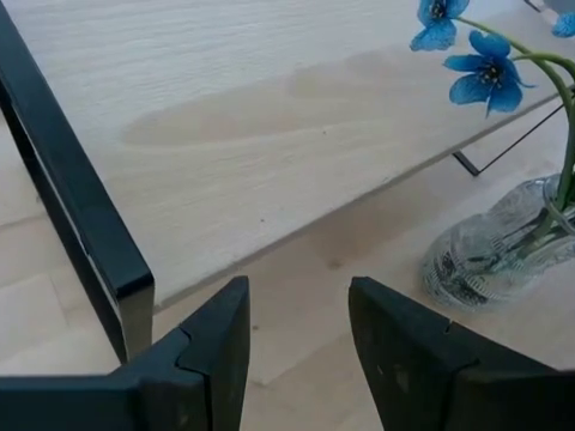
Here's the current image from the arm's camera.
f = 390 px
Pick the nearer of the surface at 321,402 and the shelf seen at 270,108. That would be the shelf seen at 270,108.
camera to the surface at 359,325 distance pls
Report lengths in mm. It's 97 mm away.
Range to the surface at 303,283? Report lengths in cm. Its depth is about 31 cm.
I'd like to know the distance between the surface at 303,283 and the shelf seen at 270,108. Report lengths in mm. I get 165 mm.
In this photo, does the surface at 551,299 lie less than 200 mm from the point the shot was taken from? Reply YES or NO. NO
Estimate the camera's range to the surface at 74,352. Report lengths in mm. It's 238 mm away.
